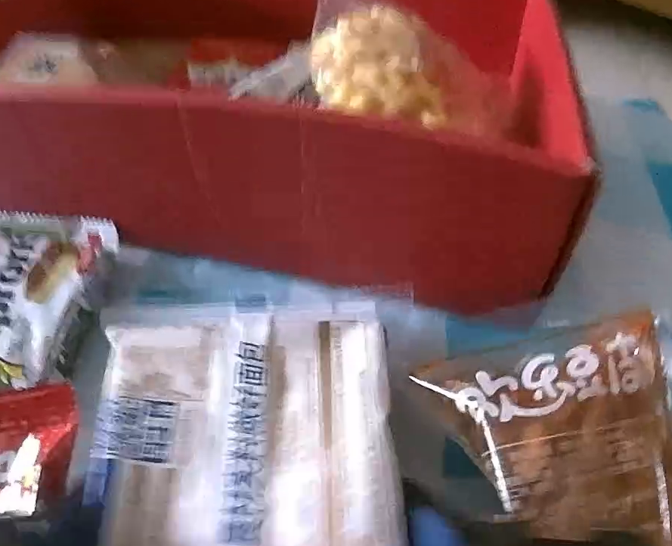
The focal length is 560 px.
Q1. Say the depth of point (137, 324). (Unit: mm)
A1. roughly 148 millimeters

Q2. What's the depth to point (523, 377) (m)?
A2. roughly 0.145 meters

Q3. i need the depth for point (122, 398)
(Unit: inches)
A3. roughly 5.3 inches

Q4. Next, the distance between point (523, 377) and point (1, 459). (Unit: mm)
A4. roughly 151 millimeters

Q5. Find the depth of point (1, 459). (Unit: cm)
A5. roughly 13.8 centimeters

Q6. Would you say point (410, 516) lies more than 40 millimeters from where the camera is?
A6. yes

